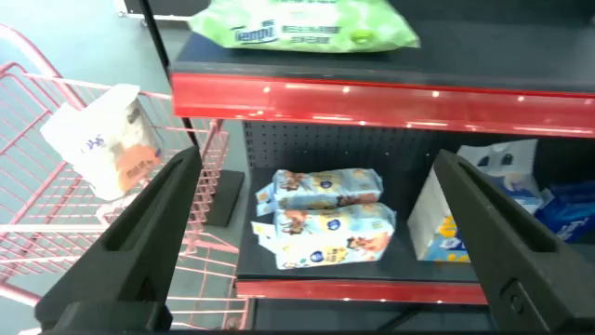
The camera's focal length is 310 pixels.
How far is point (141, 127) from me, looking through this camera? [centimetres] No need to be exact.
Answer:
62 cm
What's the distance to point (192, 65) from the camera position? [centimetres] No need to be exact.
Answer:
28 cm
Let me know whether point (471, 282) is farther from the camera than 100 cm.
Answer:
no
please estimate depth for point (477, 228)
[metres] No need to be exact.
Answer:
0.10 m
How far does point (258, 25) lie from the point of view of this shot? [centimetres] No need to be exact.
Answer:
27 cm
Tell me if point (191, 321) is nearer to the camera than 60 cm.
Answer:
no
